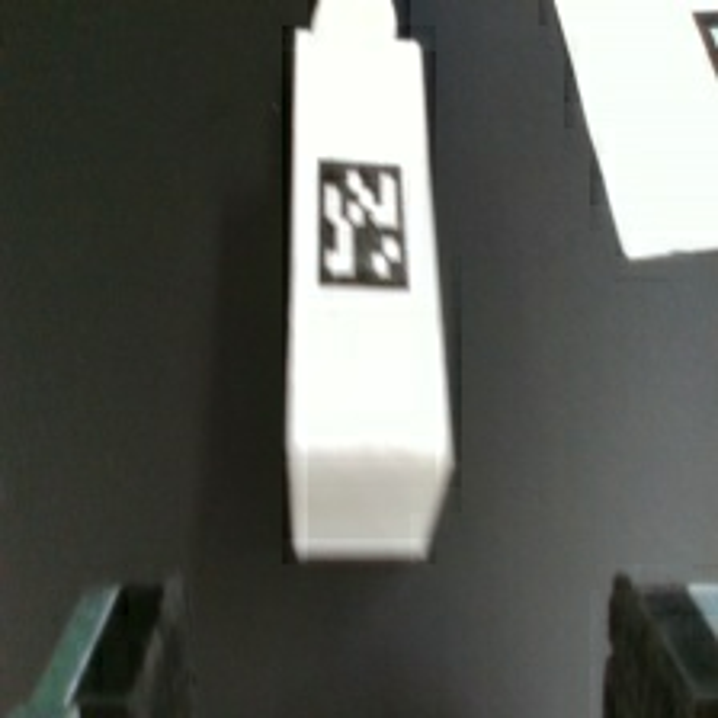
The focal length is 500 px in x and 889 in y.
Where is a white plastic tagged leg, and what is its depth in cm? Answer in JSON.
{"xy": [370, 453], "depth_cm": 9.8}
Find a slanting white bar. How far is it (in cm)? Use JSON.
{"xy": [645, 78], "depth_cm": 17.7}
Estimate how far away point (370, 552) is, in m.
0.120
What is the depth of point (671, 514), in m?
0.130
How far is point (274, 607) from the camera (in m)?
0.116
